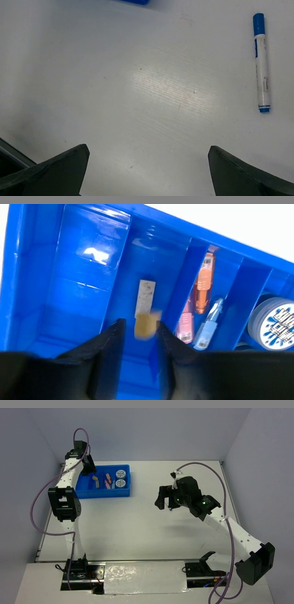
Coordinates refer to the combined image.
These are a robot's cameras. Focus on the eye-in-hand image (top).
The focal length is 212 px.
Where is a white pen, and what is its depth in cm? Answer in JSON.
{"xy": [261, 62], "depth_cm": 30.1}
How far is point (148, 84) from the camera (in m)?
0.38
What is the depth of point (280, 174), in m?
0.30
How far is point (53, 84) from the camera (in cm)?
45.8
